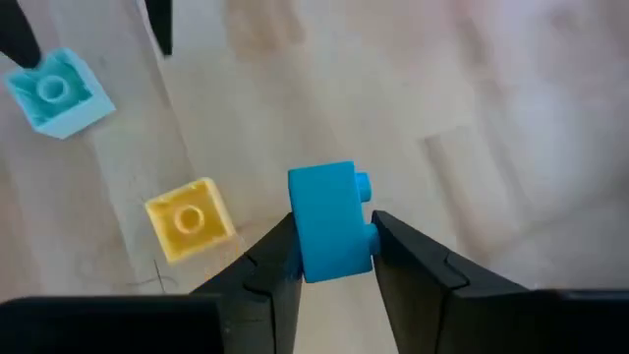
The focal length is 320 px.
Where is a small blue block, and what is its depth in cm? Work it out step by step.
Pixel: (329, 221)
Edge pixels: (325, 164), (344, 276)
Size in pixels = sqrt((344 - 325)**2 + (276 - 164)**2) = 114 px
Real size ~ 3.2 cm
Distance from the camera = focal length * real size / size in pixels = 320 * 3.2 / 114 = 9.0 cm
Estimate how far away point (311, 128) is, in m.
0.189
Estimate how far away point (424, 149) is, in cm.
19.4
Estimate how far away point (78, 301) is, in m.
0.035
